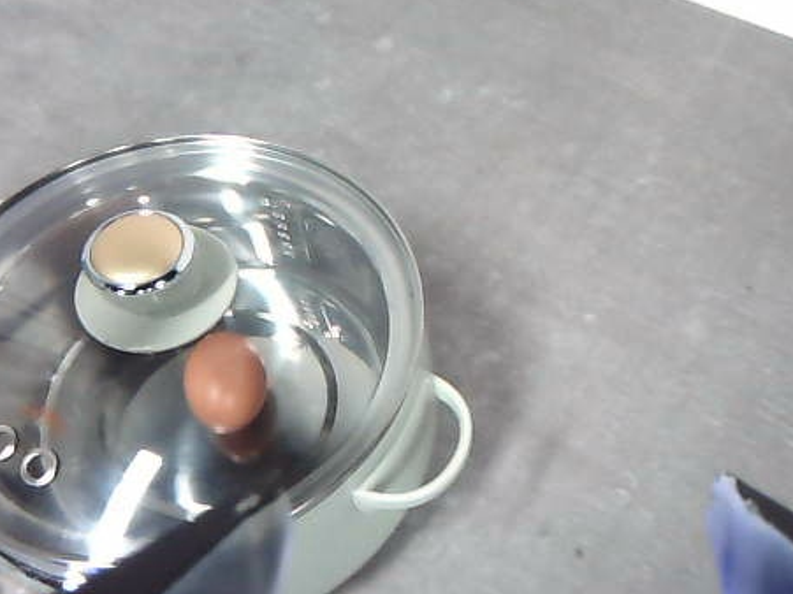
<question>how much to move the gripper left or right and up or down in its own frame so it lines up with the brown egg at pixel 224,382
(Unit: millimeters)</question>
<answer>Left: 148 mm, down: 102 mm.</answer>
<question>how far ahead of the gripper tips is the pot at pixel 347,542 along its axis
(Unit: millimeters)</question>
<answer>214 mm.</answer>
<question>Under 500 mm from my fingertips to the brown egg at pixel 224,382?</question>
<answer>Yes.</answer>
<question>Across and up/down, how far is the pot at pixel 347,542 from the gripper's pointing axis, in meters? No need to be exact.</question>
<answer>Left: 0.08 m, down: 0.16 m.</answer>
